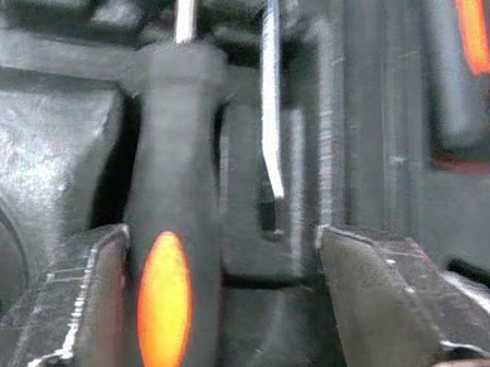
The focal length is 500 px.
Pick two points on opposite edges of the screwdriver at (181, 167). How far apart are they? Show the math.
Real size: about 1.8 cm
Edge pixels: (134, 166), (214, 168)
Size in the image = sqrt((214 - 134)^2 + (168 - 166)^2) = 80 px
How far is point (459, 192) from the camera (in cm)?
12.3
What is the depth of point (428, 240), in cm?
11.8
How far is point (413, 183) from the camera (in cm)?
11.8
